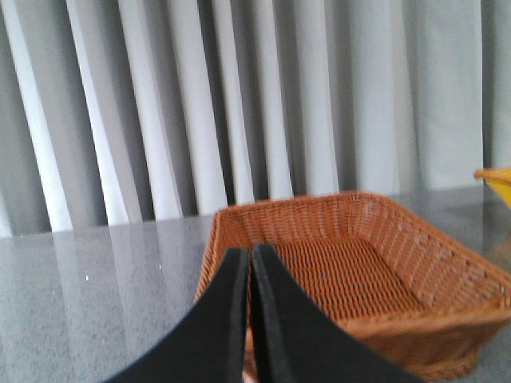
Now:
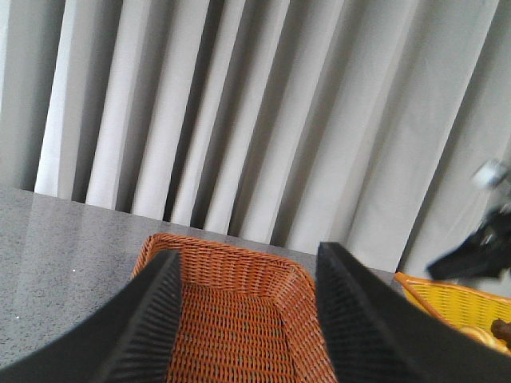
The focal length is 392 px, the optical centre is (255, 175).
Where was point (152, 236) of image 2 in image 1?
[218, 212]
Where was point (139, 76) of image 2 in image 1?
[159, 85]
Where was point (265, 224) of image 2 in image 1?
[328, 180]
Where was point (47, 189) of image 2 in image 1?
[119, 218]
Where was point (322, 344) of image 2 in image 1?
[417, 242]
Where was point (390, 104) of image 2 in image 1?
[408, 12]
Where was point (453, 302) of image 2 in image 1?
out of view
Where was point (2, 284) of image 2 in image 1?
[100, 293]
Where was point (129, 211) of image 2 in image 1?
[196, 212]
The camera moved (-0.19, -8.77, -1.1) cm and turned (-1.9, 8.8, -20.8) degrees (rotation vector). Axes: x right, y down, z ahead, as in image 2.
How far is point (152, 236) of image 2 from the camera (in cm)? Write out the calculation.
Match in image 1: (218, 212)
Lens distortion: small
Without the rotation = (218, 212) rotated by (1.9, -8.8, 20.8) degrees = (149, 173)
Disparity in y = 173 − 236 = -63 px
Pixels from centre = 173 − 175 = -2 px
Depth = (focal length × move down − pixels from centre × move ahead) ÷ disparity = (392 × (-8.77) − (-2) × (-1.1)) ÷ (-63) = (-3437.84 − 2.2) ÷ (-63) = -3440.04 ÷ (-63) = 54.6 cm
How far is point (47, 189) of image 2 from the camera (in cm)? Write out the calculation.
Match in image 1: (119, 218)
Lens distortion: small
Without the rotation = (119, 218) rotated by (1.9, -8.8, 20.8) degrees = (44, 142)
Disparity in y = 142 − 189 = -47 px
Pixels from centre = 142 − 175 = -33 px
Depth = (focal length × move down − pixels from centre × move ahead) ÷ disparity = (392 × (-8.77) − (-33) × (-1.1)) ÷ (-47) = (-3437.84 − 36.3) ÷ (-47) = -3474.14 ÷ (-47) = 73.9 cm
